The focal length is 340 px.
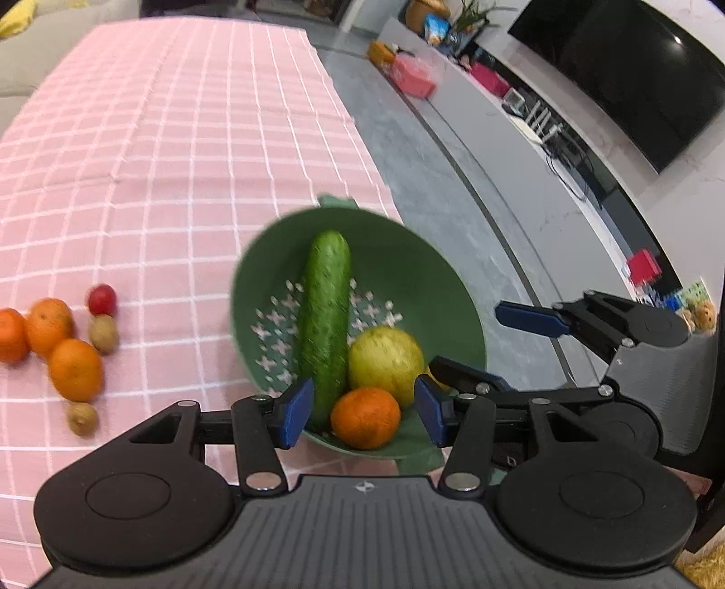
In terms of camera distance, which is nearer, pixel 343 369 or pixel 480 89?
pixel 343 369

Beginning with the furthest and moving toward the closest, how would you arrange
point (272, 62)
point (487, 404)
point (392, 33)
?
point (392, 33) > point (272, 62) > point (487, 404)

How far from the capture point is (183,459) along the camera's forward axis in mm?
62

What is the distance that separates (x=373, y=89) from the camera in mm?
1583

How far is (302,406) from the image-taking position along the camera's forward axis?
118 millimetres

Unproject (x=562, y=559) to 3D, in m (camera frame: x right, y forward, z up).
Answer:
(0.031, 0.035, -0.041)

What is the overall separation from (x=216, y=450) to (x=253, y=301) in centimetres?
11.5

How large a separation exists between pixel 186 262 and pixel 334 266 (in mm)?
137

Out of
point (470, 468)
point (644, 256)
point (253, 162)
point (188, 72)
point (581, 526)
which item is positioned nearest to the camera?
point (581, 526)

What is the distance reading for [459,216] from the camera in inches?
48.04

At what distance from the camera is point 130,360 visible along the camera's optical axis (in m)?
0.209

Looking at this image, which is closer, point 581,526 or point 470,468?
point 581,526

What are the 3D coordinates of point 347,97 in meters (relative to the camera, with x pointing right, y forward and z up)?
(-0.080, 1.416, 0.995)

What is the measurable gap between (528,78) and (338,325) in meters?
1.935

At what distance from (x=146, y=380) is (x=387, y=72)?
223.4cm

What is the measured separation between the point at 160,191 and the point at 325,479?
34.0 centimetres

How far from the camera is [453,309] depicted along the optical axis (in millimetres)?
283

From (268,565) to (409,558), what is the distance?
22 millimetres

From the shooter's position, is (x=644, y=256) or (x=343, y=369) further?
(x=644, y=256)

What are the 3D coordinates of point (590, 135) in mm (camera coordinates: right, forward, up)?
(1071, 1187, 797)

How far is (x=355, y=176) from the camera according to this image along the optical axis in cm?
42.3

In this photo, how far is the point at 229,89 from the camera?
0.425 meters

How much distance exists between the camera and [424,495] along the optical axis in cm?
5.7
